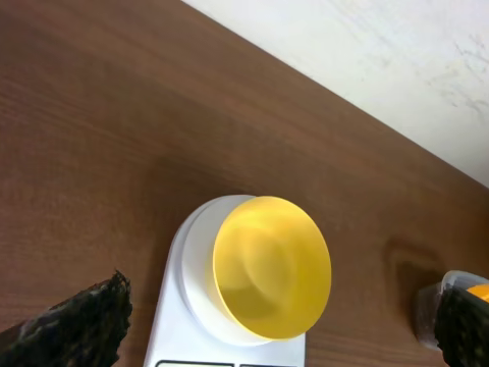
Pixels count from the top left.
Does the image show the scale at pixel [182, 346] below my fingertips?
Yes.
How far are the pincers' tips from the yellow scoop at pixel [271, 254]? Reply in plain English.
Straight-line range from the fingertips to the yellow scoop at pixel [271, 254]: 9.3 inches.
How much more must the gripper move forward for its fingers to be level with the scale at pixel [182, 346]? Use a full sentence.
Counting only the direction the gripper points, the scale at pixel [182, 346] is ahead of the jaw tips by 4.5 inches.
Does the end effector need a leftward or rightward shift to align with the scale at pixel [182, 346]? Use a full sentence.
To grasp the scale at pixel [182, 346], the jaws have to slide left.
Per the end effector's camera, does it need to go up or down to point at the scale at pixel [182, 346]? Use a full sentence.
In this camera frame, the fingers aim at the scale at pixel [182, 346] once they move down.
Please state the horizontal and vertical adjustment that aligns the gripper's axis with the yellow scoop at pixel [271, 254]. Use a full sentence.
The alignment correction needed for the yellow scoop at pixel [271, 254] in the gripper's frame is 0.7 inches to the left and 5.3 inches down.
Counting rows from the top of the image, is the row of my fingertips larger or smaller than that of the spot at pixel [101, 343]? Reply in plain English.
The row number is smaller for the fingertips.
